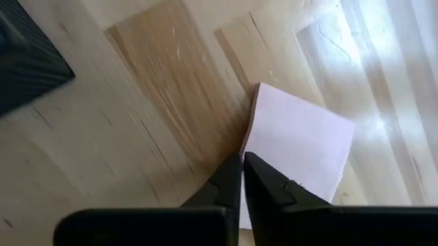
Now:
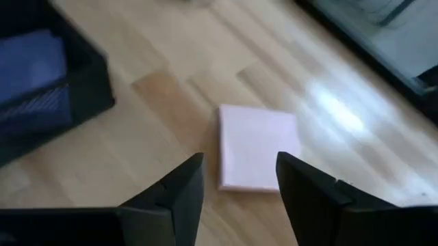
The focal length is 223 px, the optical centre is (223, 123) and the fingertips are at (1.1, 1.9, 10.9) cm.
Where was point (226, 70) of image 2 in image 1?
[281, 20]
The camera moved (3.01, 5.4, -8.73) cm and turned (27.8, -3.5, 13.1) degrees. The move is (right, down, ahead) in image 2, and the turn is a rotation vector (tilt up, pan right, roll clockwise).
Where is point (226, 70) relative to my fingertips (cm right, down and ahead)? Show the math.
In image 1: (281, 20)
Lens distortion: small
With the camera's turn undone = (281, 20) rotated by (-27.8, 3.5, -13.1) degrees = (278, 123)
Parallax in y = 123 − 70 = 53 px
Pixels from centre = 123 − 123 = 0 px
Depth = (focal length × move down − pixels from centre × move ahead) / parallax = (223 × 5.4 − 0 × (-8.73)) / 53 = (1204.2 − 0) / 53 = 1204.2 / 53 = 22.7 cm
Right of the camera = (x − centre x) × depth / focal length = (226 − 223) × 22.7 / 223 = 0.3 cm
Down from the camera = (y − centre y) × depth / focal length = (70 − 123) × 22.7 / 223 = -5.4 cm
Offset = (right, down, depth) − fingertips = (0.3, -5.4, 22.7) − (1.1, 1.9, 10.9) = (-0.8, -7.3, 11.8) cm
Is that point where the fingertips would close? no
